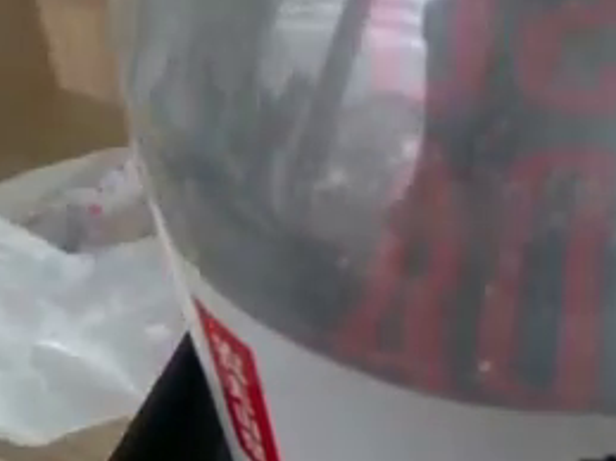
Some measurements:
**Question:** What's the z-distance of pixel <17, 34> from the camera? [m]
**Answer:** 0.995

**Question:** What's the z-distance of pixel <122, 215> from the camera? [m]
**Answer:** 0.720

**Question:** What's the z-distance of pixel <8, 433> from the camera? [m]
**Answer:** 0.585

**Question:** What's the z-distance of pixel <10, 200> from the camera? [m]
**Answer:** 0.679

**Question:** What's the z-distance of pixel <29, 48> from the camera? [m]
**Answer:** 1.006

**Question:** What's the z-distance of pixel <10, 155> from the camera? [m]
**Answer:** 0.901

